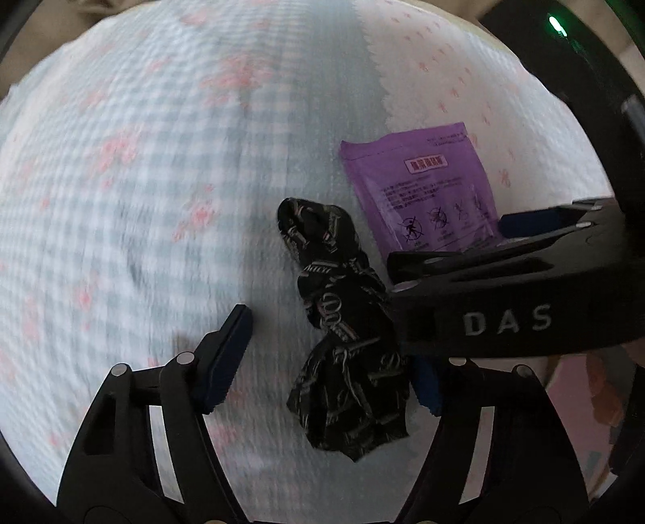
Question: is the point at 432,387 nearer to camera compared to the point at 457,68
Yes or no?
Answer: yes

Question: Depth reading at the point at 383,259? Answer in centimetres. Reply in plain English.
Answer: Its depth is about 11.9 cm.

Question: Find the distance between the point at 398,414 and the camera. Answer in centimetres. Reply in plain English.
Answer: The point at 398,414 sits about 7.6 cm away.

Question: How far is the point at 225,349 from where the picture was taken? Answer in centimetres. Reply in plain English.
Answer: 7.8 cm from the camera.

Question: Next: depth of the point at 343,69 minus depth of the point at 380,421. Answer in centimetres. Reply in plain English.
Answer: 7.8 cm more distance.

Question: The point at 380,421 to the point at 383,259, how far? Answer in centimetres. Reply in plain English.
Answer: Looks like 7.5 cm.

